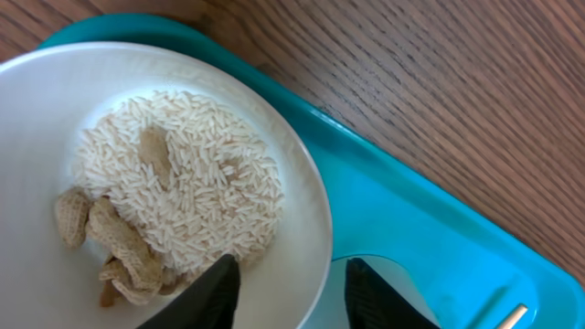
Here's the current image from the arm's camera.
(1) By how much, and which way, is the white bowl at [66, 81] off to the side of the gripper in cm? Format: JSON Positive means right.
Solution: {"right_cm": -7.3}
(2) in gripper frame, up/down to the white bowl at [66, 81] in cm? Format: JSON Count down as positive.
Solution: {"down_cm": -5.5}
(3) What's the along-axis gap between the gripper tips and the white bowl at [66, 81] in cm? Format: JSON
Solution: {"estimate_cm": 2.7}
